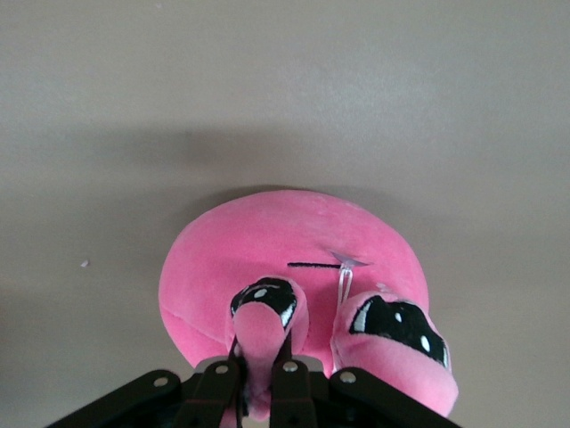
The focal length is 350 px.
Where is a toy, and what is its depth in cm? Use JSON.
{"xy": [270, 265], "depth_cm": 18.8}
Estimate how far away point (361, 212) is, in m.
0.25
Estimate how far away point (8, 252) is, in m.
0.31
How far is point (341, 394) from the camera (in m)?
0.10
